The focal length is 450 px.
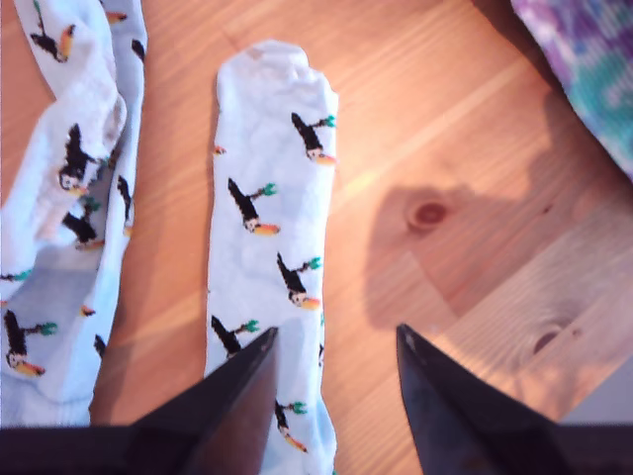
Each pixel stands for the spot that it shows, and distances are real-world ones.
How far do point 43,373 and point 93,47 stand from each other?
5.03 inches

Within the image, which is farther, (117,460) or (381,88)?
(381,88)

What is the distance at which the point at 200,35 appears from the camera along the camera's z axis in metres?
0.205

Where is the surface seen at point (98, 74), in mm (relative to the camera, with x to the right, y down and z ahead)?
(-82, -61, 164)

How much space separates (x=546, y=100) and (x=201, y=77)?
180mm

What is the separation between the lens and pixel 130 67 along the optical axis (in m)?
0.189

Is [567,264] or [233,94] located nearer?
[233,94]

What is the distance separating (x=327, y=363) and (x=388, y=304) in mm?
43

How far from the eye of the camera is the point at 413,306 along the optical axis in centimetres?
23.2

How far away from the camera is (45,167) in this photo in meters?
0.158

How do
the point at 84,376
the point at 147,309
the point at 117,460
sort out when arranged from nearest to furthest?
1. the point at 117,460
2. the point at 84,376
3. the point at 147,309

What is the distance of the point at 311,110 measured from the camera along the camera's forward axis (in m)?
0.197

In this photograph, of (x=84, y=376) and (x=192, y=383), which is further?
(x=192, y=383)

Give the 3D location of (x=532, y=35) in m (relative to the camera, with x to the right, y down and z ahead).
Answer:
(0.108, -0.107, 0.232)

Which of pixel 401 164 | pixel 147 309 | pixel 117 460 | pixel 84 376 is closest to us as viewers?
pixel 117 460

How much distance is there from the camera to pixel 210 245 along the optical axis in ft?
0.655

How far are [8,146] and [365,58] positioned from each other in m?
0.166

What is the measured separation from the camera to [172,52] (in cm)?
20.3

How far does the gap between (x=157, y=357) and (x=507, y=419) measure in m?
0.169

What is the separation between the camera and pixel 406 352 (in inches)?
4.60

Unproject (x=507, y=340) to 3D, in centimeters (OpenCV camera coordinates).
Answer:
(10.0, 5.3, 24.4)

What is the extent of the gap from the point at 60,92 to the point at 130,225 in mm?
57

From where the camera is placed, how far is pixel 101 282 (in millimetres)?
176
